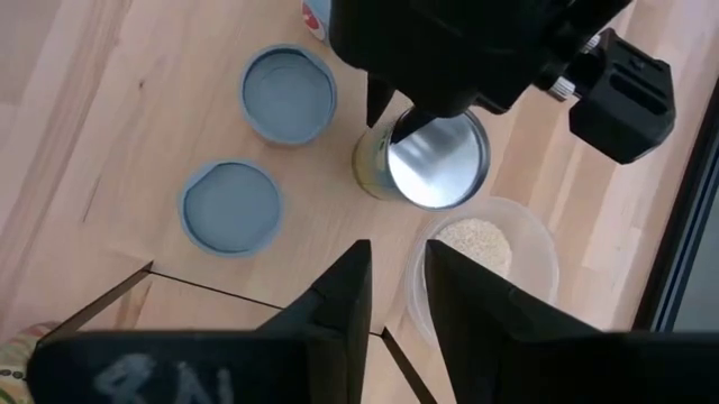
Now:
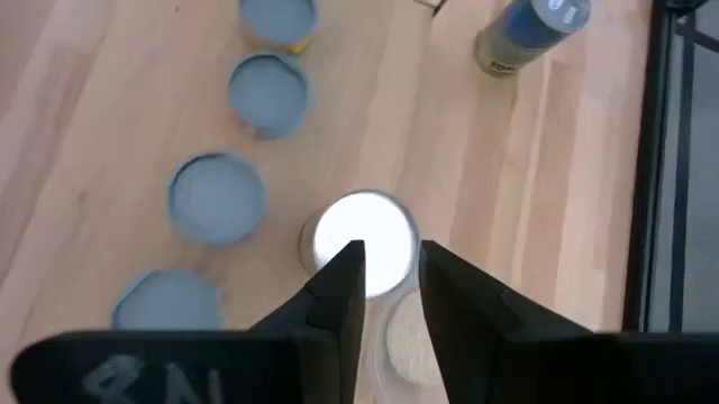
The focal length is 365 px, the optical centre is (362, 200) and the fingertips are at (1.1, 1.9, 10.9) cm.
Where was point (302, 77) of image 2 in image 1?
out of view
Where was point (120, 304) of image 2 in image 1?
[188, 192]
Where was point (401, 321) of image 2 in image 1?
[452, 238]
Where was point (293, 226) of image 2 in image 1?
[353, 134]
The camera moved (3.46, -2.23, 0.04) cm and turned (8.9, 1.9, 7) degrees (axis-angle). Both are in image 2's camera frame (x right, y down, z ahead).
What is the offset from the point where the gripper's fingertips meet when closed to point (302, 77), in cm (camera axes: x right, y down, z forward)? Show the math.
Same point in image 1: out of view, so can't triangulate
Depth by eye ≈ 29.3 cm
Right of the camera = (x − centre x) × depth / focal length = (302 − 362) × 29.3 / 365 = -4.8 cm
Down from the camera = (y − centre y) × depth / focal length = (77 − 200) × 29.3 / 365 = -9.9 cm
Offset = (right, down, depth) − fingertips = (-4.8, -9.9, 29.3) − (1.1, 1.9, 10.9) = (-5.9, -11.8, 18.4) cm
If I closed now, would that point be between the fingertips? no
